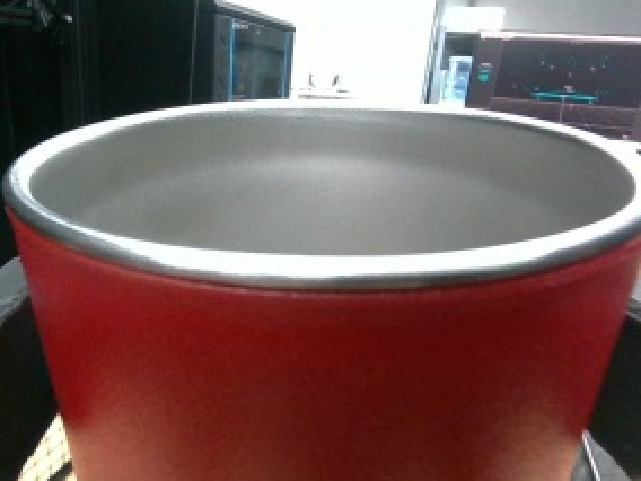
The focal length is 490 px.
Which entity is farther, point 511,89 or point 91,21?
point 511,89

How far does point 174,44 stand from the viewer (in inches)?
49.73

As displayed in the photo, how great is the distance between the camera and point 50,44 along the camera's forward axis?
1.266 m

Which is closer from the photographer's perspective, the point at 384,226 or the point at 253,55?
the point at 384,226

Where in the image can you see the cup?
[337, 335]

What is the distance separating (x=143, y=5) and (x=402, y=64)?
371.1 centimetres

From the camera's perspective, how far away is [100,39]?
1309 mm

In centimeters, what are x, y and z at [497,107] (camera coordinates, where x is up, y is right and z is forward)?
(45.5, 59.7, 174.7)

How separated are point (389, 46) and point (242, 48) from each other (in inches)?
133.64

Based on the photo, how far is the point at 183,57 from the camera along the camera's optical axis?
49.88 inches

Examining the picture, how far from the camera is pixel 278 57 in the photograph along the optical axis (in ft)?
5.923

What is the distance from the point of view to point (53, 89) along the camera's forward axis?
130.5 centimetres

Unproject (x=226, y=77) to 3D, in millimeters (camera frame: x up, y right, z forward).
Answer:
(484, -280, 1430)

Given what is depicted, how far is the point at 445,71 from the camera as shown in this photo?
4506mm

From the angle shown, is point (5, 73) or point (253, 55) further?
point (253, 55)

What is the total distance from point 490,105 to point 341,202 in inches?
70.18

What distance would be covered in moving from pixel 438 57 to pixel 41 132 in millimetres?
3938

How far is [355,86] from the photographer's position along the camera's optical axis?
4.797m
